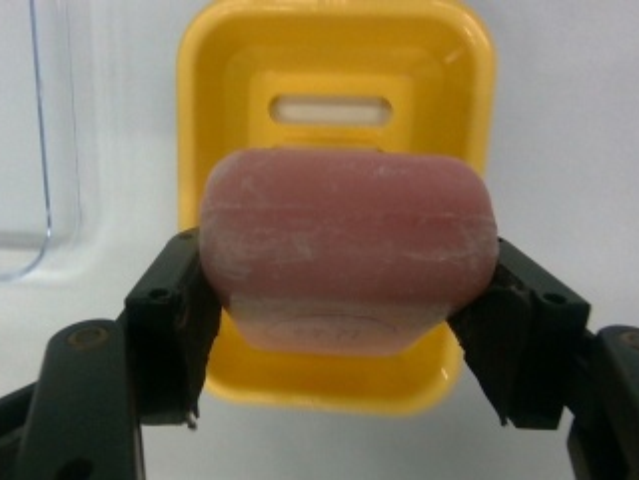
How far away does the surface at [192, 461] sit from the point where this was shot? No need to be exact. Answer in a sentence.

Looking through the camera, the surface at [192, 461] is about 19 centimeters away.

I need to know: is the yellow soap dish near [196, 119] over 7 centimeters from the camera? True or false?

True

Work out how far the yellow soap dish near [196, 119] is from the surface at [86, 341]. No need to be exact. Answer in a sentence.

A string stretched from the yellow soap dish near [196, 119] to the surface at [86, 341] would measure 8 centimeters.

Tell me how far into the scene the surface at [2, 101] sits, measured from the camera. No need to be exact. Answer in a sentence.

The z-distance from the camera to the surface at [2, 101] is 16 centimeters.

